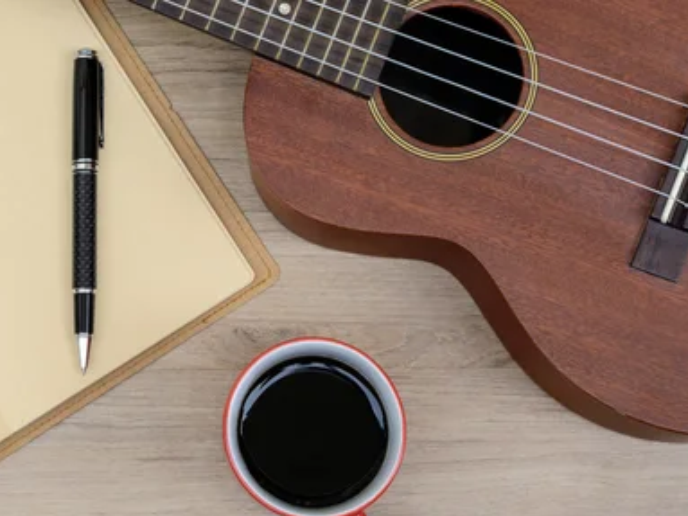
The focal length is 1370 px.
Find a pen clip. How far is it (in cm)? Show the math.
Location: (99, 105)
Opposite edges: (99, 60), (103, 148)
Size in pixels = sqrt((103 - 99)^2 + (148 - 60)^2) = 88 px
Real size: about 3.9 cm
Distance = focal length * real size / size in pixels = 1370 * 3.9 / 88 = 60.7 cm
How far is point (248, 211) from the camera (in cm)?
62.3
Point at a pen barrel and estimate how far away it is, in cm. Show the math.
Location: (85, 231)
Opposite edges: (85, 171), (85, 288)
Size in pixels = 288 - 171 = 117 px
Real size: about 5.2 cm
Distance = focal length * real size / size in pixels = 1370 * 5.2 / 117 = 60.9 cm
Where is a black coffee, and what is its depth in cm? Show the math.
Location: (313, 432)
Opposite edges: (263, 378), (365, 488)
Size in pixels = sqrt((365 - 263)^2 + (488 - 378)^2) = 150 px
Real size: about 6.5 cm
Distance = focal length * real size / size in pixels = 1370 * 6.5 / 150 = 59.4 cm
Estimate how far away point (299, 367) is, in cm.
60.0
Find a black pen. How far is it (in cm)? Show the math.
Location: (87, 191)
Opposite edges: (83, 371), (87, 51)
Size in pixels = sqrt((87 - 83)^2 + (371 - 51)^2) = 320 px
Real size: about 14.1 cm
Distance = focal length * real size / size in pixels = 1370 * 14.1 / 320 = 60.4 cm
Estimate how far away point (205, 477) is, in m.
0.625
